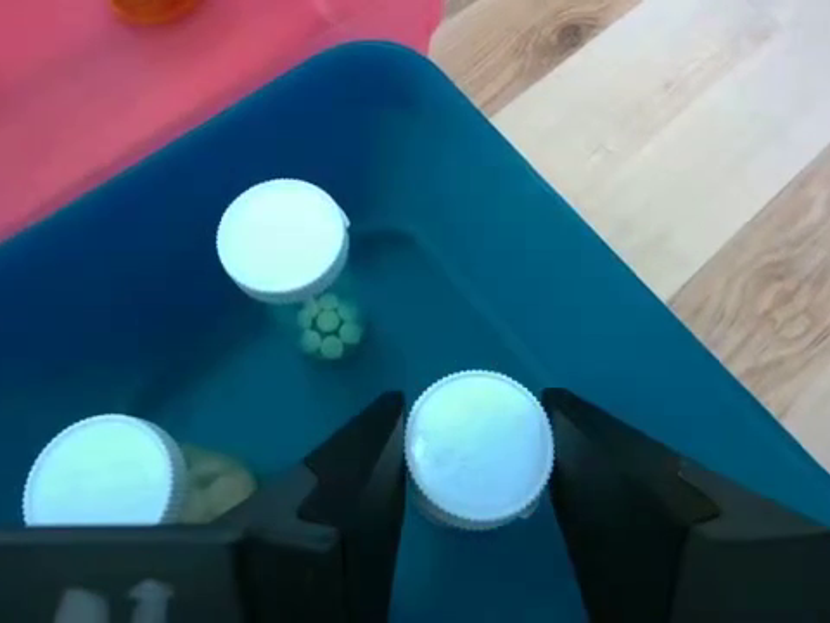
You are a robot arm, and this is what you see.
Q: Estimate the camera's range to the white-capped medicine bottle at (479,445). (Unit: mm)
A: 89 mm
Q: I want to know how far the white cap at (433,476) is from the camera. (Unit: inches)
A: 3.4 in
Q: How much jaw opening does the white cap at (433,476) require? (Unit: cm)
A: 2.3 cm
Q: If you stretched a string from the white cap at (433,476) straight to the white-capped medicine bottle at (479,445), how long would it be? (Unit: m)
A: 0.009 m
